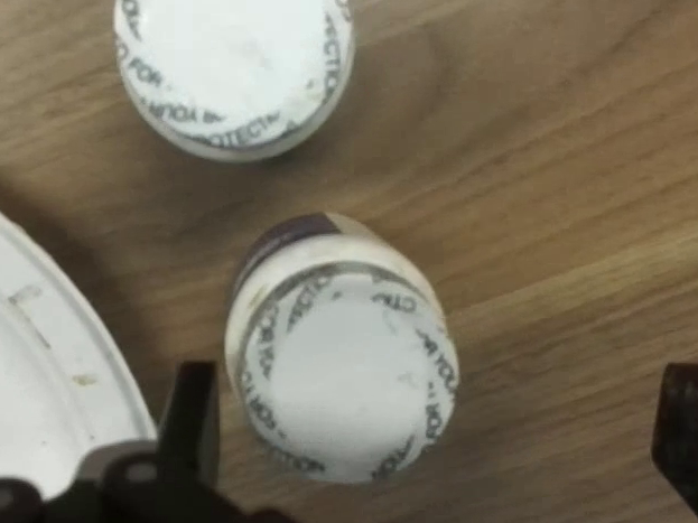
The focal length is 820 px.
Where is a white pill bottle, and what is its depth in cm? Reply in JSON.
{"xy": [344, 363], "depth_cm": 14.5}
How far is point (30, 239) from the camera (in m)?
0.22
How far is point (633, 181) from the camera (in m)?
0.23
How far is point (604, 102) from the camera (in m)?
0.22
